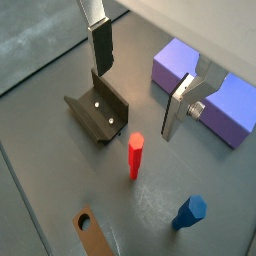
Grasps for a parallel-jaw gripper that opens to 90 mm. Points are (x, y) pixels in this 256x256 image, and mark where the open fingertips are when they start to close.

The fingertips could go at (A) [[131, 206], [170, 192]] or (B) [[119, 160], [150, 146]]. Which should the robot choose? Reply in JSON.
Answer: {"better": "B", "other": "misses"}

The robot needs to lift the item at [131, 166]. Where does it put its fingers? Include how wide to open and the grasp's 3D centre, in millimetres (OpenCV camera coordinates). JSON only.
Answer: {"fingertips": [[121, 151], [148, 155]], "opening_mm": 43, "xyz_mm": [16, 31, 251]}

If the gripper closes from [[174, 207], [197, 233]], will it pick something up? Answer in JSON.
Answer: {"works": true}

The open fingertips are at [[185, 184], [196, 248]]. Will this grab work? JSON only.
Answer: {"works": true}

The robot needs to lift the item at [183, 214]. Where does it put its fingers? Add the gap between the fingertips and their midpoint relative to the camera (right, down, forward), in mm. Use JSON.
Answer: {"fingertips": [[179, 194], [200, 234]], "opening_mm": 45, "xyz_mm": [88, 88, 212]}

